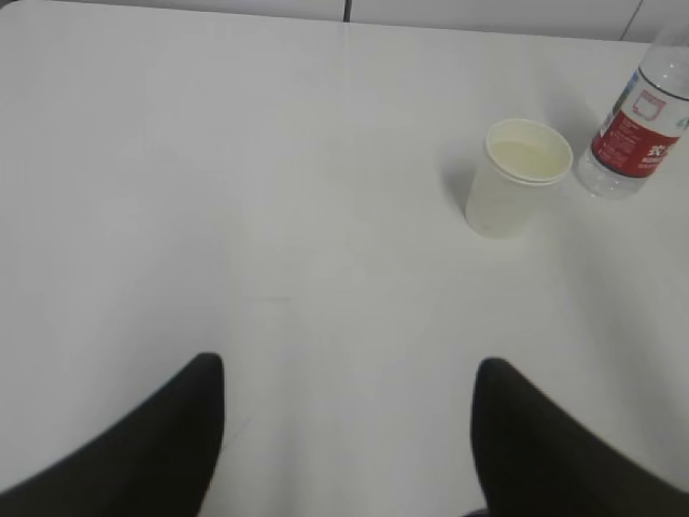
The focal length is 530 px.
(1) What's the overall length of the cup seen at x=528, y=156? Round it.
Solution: 10 centimeters.
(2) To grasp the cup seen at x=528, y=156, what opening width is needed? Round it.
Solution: 6 centimeters.
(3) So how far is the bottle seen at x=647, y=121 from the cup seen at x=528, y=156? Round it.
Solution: 11 centimeters.
